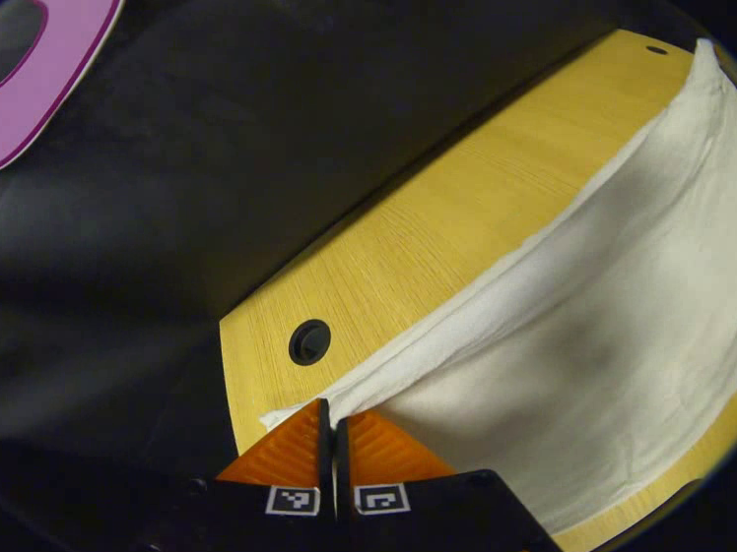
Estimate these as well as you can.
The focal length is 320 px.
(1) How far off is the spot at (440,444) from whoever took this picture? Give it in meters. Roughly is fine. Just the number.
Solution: 0.14
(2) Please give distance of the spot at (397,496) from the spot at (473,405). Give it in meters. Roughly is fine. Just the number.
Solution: 0.09
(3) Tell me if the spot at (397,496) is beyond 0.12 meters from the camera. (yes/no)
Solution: No
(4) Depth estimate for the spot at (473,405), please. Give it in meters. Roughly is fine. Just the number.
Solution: 0.14
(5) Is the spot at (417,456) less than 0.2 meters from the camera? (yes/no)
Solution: Yes
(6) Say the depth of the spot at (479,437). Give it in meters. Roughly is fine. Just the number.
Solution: 0.13
